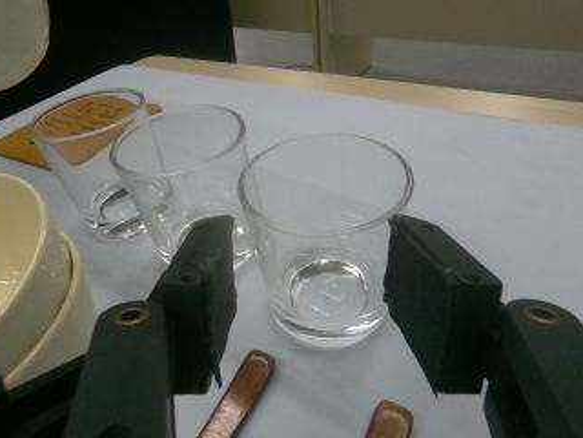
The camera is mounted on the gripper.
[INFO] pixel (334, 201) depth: 21.2 cm
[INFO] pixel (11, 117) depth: 47.4 cm
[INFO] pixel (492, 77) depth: 201.9 cm
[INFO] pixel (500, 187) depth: 29.0 cm
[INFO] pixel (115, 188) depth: 25.0 cm
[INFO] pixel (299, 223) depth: 22.0 cm
